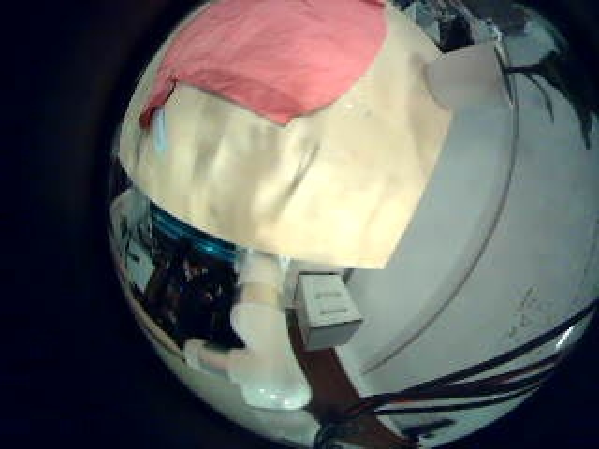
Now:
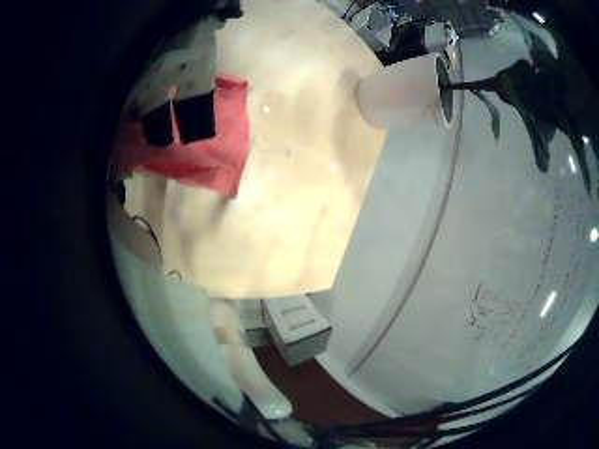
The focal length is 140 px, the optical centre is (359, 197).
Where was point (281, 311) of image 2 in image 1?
[316, 294]
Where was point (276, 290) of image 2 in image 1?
[329, 257]
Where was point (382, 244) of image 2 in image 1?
[434, 238]
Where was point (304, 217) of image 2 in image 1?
[374, 181]
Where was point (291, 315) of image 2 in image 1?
[324, 300]
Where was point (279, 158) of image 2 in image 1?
[360, 117]
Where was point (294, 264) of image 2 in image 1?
[355, 230]
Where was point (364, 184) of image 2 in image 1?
[431, 161]
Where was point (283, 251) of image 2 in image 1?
[348, 213]
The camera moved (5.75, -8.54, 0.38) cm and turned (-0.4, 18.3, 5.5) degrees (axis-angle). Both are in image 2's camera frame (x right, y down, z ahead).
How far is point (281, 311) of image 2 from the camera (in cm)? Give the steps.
Match in image 1: (316, 294)
Lens distortion: too large to triangulate
Estimated depth ≈ 80.2 cm
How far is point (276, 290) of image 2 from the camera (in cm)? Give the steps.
Match in image 1: (329, 257)
Lens distortion: too large to triangulate
Estimated depth ≈ 28.7 cm
